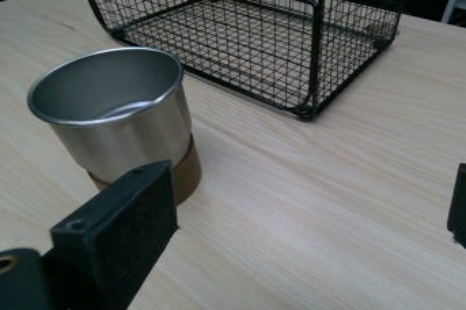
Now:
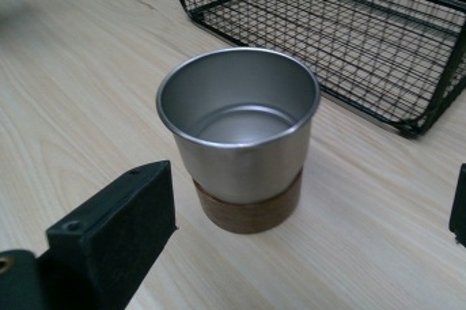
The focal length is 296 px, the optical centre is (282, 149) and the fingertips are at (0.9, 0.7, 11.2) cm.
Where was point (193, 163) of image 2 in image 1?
[82, 154]
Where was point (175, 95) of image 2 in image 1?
[57, 94]
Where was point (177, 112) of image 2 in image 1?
[61, 109]
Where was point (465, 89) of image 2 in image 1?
[359, 76]
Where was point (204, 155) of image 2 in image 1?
[87, 141]
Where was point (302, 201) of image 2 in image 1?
[202, 184]
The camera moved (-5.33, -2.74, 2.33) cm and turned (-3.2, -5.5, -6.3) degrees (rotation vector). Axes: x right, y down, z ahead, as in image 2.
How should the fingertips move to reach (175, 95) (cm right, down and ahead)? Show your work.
In image 1: (57, 94)
Lens distortion: small
Without the rotation = (57, 94) rotated by (3.2, 5.5, 6.3) degrees = (104, 59)
Parallax in x = 104 - 175 = -71 px
Pixels from centre = 104 - 282 = -178 px
Depth = (focal length * move right - pixels from centre * move ahead) / parallax = (296 * (-5.33) - (-178) * 2.33) / (-71) = (-1577.68 - (-414.74)) / (-71) = -1162.94 / (-71) = 16.4 cm
Right of the camera = (x - centre x) * depth / focal length = (175 - 282) * 16.4 / 296 = -5.9 cm
Down from the camera = (y - centre y) * depth / focal length = (95 - 149) * 16.4 / 296 = -3.0 cm
Offset = (right, down, depth) - fingertips = (-5.9, -3.0, 16.4) - (0.9, 0.7, 11.2) = (-6.8, -3.7, 5.2) cm
Between the fingers? no
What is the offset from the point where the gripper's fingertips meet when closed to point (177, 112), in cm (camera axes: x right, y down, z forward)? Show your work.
In image 1: (61, 109)
Lens distortion: small
Without the rotation = (61, 109) rotated by (3.2, 5.5, 6.3) degrees = (106, 74)
Parallax in x = 106 - 177 = -71 px
Pixels from centre = 106 - 282 = -176 px
Depth = (focal length * move right - pixels from centre * move ahead) / parallax = (296 * (-5.33) - (-176) * 2.33) / (-71) = (-1577.68 - (-410.08)) / (-71) = -1167.6 / (-71) = 16.4 cm
Right of the camera = (x - centre x) * depth / focal length = (177 - 282) * 16.4 / 296 = -5.8 cm
Down from the camera = (y - centre y) * depth / focal length = (112 - 149) * 16.4 / 296 = -2.0 cm
Offset = (right, down, depth) - fingertips = (-5.8, -2.0, 16.4) - (0.9, 0.7, 11.2) = (-6.7, -2.7, 5.2) cm
Between the fingers? no
